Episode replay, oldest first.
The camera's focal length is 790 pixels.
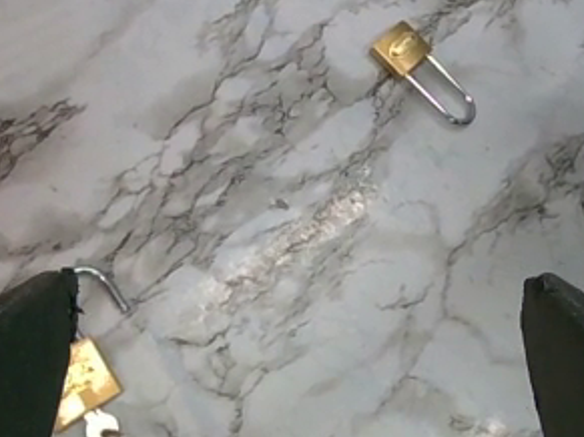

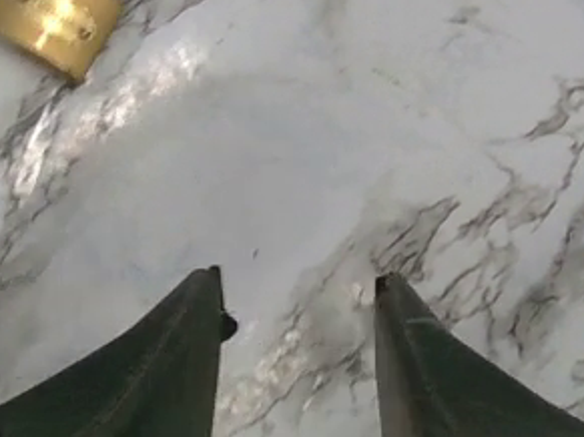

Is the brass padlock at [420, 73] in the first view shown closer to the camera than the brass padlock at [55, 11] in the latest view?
Nope.
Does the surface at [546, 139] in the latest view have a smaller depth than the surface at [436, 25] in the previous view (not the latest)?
Yep.
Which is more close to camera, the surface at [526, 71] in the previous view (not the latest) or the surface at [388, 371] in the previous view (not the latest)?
surface at [388, 371] in the previous view (not the latest)
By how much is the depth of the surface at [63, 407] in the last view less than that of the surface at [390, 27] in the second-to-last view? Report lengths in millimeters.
393
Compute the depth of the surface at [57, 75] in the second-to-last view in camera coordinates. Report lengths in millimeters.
425
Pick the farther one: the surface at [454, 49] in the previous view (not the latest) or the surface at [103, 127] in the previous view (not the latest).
surface at [454, 49] in the previous view (not the latest)
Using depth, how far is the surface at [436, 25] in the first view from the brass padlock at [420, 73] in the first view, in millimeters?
38
